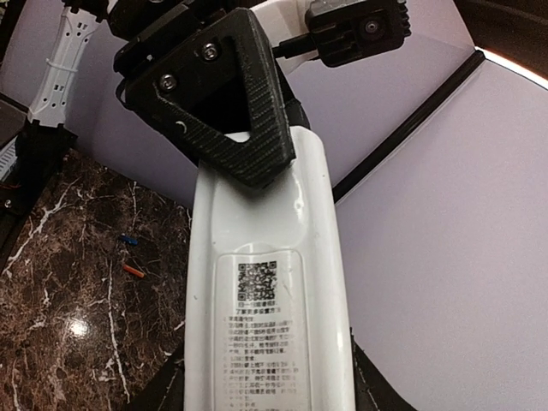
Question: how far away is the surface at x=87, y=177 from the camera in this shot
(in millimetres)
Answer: It's 578 mm away.

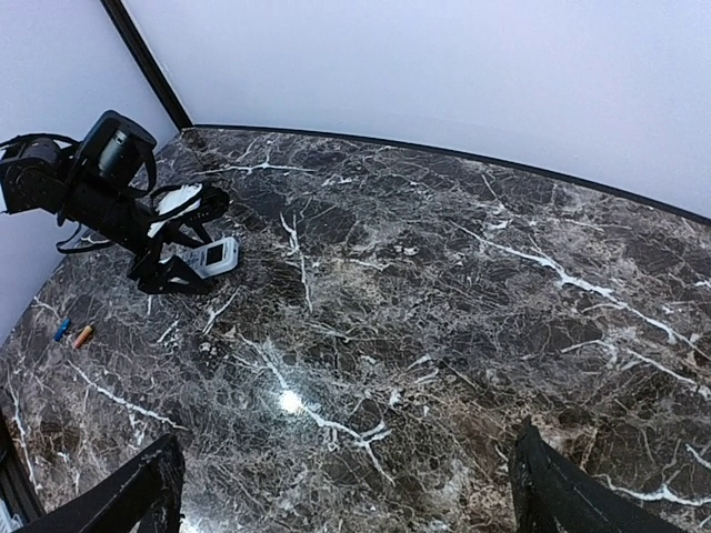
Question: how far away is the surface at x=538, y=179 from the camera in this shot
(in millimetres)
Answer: It's 426 mm away.

